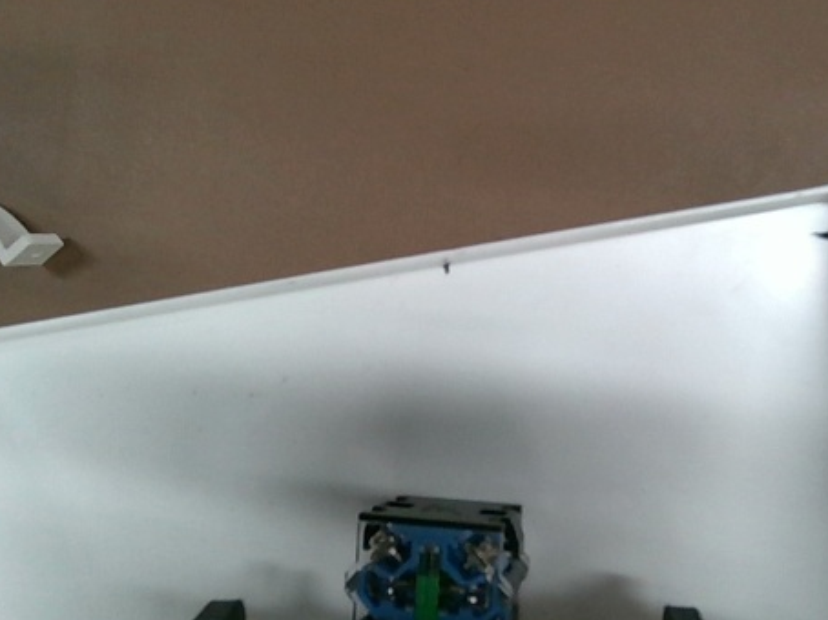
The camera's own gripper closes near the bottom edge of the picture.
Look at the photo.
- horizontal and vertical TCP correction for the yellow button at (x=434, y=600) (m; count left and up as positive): [0.004, 0.011]
